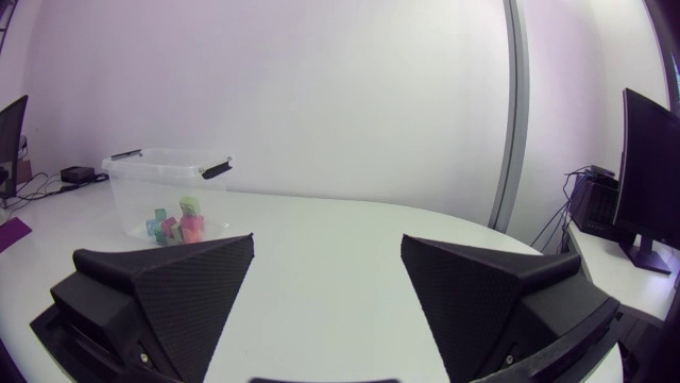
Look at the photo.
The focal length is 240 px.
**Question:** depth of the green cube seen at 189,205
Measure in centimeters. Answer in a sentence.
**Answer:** The camera is 37.4 centimetres from the green cube seen at 189,205.

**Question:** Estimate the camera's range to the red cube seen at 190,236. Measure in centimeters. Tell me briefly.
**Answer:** 38.8 centimetres, roughly.

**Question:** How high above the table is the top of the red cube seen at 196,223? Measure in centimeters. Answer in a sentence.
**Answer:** Its top is 7.4 centimetres up.

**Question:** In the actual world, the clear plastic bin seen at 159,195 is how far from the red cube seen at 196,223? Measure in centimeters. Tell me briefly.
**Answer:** Straight line: 8.8 centimetres.

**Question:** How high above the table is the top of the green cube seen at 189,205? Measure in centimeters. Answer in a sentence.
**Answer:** Its top is 11.7 centimetres up.

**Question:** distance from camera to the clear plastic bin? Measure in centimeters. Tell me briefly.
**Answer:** 36.2 centimetres.

